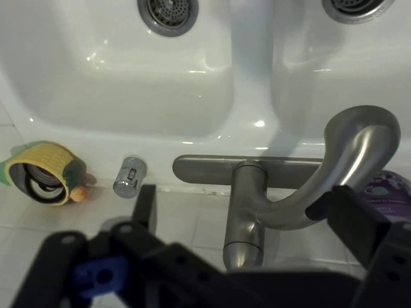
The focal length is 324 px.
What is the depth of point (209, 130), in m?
0.516
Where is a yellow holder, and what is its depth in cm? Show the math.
Pixel: (45, 164)
Edges: (13, 154), (87, 194)
Apparent size = √((87 − 13)² + (194 − 154)²) = 84 px
Actual size ≈ 13.7 cm
Depth = focal length × actual size / apparent size = 324 × 13.7 / 84 = 52.8 cm
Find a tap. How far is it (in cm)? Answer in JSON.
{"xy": [246, 202], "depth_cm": 42.0}
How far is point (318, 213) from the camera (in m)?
0.272
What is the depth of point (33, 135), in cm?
57.8
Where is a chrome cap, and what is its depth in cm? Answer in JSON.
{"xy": [129, 176], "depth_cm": 52.3}
